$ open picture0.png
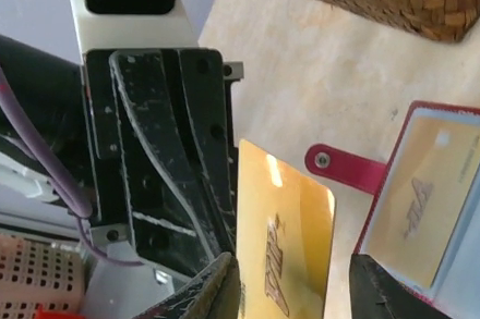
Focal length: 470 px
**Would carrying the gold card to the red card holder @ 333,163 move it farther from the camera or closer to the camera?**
Farther.

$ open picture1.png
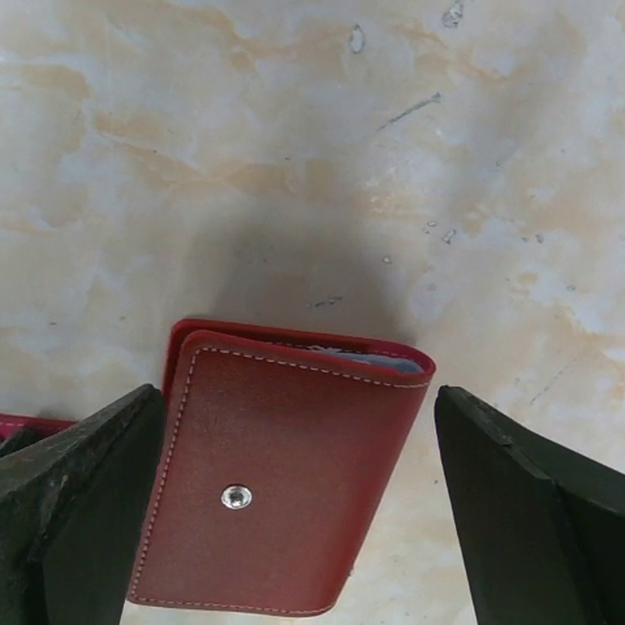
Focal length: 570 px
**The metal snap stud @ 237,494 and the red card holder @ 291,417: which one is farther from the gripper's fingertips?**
The metal snap stud.

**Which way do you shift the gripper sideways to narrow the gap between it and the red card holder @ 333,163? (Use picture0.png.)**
Right.

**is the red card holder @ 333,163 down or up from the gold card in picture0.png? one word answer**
Up.

